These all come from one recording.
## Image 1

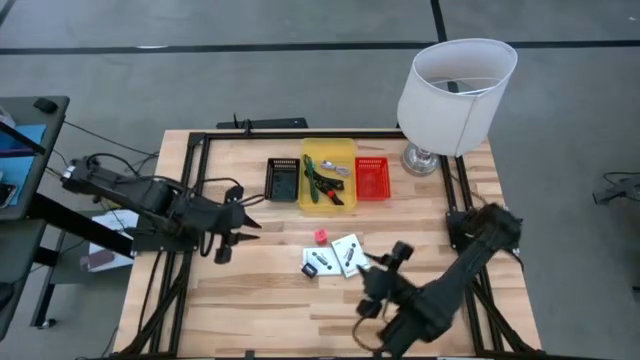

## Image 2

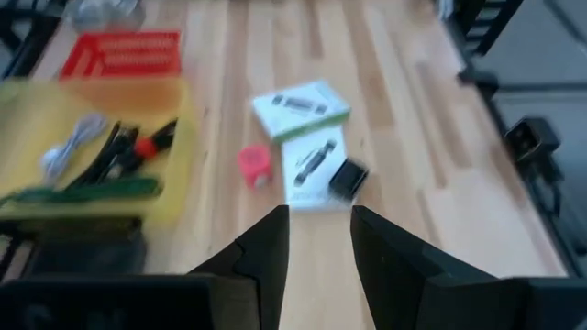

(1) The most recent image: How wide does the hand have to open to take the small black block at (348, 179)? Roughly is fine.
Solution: 3 centimeters
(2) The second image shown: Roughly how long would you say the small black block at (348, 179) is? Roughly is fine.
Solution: 4 centimeters
